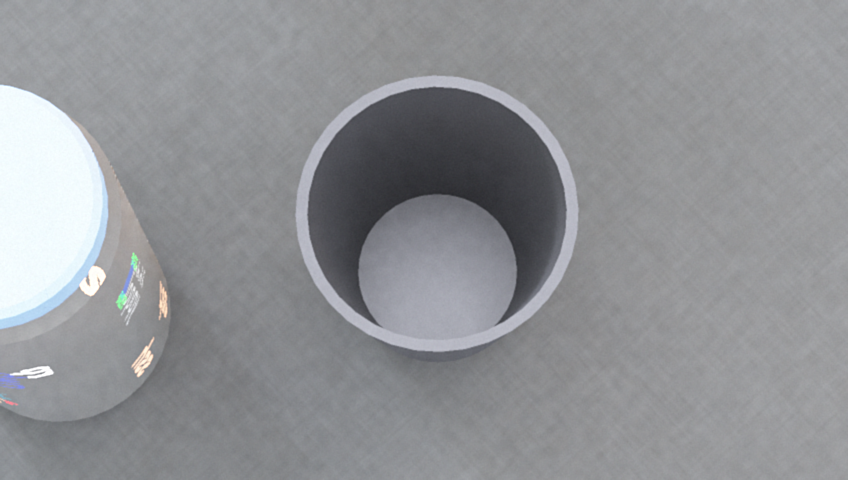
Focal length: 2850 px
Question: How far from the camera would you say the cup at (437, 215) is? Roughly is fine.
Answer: 82 centimetres

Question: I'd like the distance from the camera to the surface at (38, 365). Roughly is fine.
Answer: 71 centimetres

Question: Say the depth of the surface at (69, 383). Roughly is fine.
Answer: 75 centimetres

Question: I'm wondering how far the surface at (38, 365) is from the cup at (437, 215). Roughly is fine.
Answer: 15 centimetres

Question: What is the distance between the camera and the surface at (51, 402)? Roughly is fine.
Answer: 77 centimetres

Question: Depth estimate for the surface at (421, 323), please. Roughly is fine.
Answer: 81 centimetres

